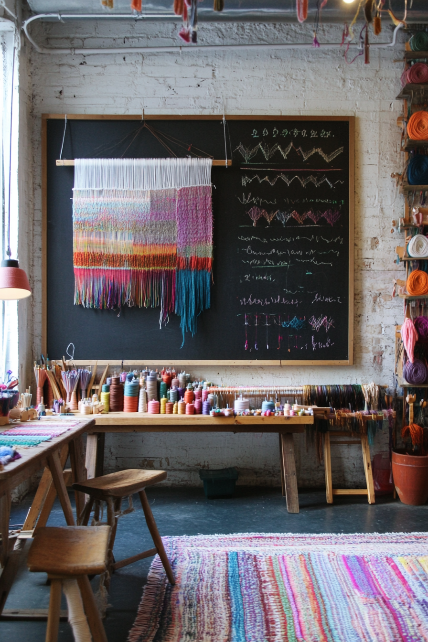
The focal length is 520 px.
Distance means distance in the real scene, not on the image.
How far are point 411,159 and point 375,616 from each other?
3449 mm

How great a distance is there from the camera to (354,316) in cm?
460

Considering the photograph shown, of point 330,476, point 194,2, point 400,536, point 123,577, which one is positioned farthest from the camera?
point 330,476

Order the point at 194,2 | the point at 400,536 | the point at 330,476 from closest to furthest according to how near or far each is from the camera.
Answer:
the point at 194,2
the point at 400,536
the point at 330,476

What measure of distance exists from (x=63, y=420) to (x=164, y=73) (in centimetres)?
310

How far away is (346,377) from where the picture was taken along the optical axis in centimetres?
460

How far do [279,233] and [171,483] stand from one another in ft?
7.77

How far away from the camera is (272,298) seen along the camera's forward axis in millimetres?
4551

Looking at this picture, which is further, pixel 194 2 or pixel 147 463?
pixel 147 463

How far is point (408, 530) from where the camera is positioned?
3611mm

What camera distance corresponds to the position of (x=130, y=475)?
2916mm

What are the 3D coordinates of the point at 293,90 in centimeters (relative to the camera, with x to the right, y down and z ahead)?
(69, -201, 457)

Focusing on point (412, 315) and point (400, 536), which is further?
point (412, 315)

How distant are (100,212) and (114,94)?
1.06m

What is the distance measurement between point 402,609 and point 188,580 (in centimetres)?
111

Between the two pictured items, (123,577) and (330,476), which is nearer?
(123,577)

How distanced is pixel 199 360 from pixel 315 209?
1.65 metres

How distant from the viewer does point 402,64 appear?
4.58 metres

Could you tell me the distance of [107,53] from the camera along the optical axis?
14.9 feet

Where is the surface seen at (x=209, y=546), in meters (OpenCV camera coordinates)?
(-0.03, 1.43, 3.32)

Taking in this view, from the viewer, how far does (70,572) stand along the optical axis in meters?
1.86

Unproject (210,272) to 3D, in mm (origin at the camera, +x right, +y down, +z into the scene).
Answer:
(-27, -412, 4500)

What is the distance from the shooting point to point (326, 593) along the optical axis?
2.76 meters
